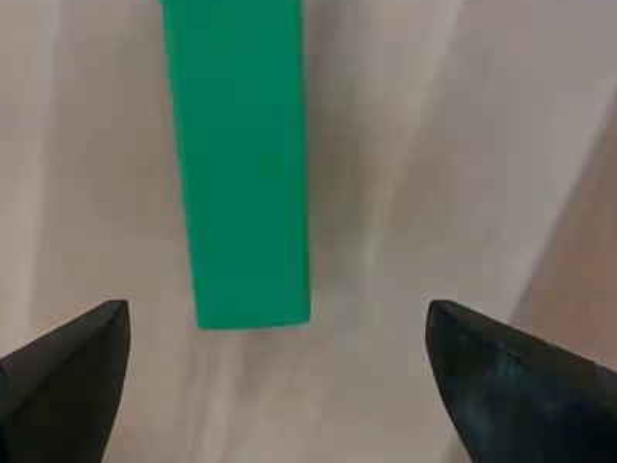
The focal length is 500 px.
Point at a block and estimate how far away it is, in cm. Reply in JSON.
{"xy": [238, 141], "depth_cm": 10.1}
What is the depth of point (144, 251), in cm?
13.9
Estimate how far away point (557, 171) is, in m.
0.129
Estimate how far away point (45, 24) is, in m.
0.119
